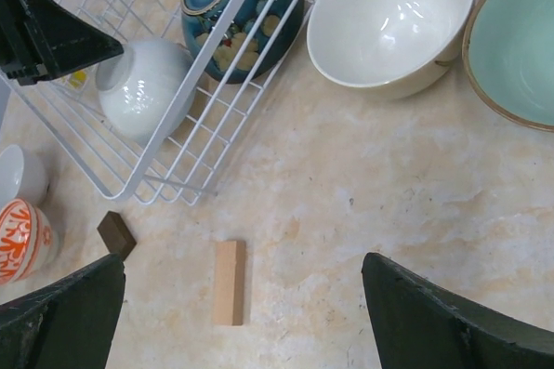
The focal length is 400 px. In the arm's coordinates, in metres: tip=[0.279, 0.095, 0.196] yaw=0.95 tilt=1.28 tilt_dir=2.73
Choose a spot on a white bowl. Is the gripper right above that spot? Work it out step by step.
White bowl: at (386, 23)
Spot straight below the gripper: (390, 304)
Error right in the image ≈ 0.031 m
Error up in the image ≈ 0.221 m
Image right, in the arm's axes = (cos(yaw), sin(yaw)) = (cos(0.95), sin(0.95)) = (0.582, 0.813)
Image up, in the arm's axes = (-sin(yaw), cos(yaw)) = (-0.813, 0.582)
Move = error right · image right + error up · image up = 0.031 · (0.582, 0.813) + 0.221 · (-0.813, 0.582) = (-0.162, 0.154) m
New position = tip + move = (0.279, 0.095) + (-0.162, 0.154) = (0.117, 0.249) m
Distance to move = √((-0.162)² + 0.154²) = 0.224 m
Lined up (within 0.02 m)? 0.224 ≥ 0.02, so no
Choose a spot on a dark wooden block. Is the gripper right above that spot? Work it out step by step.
Dark wooden block: at (112, 230)
Spot straight below the gripper: (390, 304)
Error right in the image ≈ -0.308 m
Error up in the image ≈ 0.103 m
Image right, in the arm's axes = (cos(yaw), sin(yaw)) = (cos(0.95), sin(0.95)) = (0.582, 0.813)
Image up, in the arm's axes = (-sin(yaw), cos(yaw)) = (-0.813, 0.582)
Move = error right · image right + error up · image up = -0.308 · (0.582, 0.813) + 0.103 · (-0.813, 0.582) = (-0.263, -0.190) m
New position = tip + move = (0.279, 0.095) + (-0.263, -0.190) = (0.016, -0.095) m
Distance to move = √((-0.263)² + (-0.190)²) = 0.324 m
Lined up (within 0.02 m)? 0.324 ≥ 0.02, so no
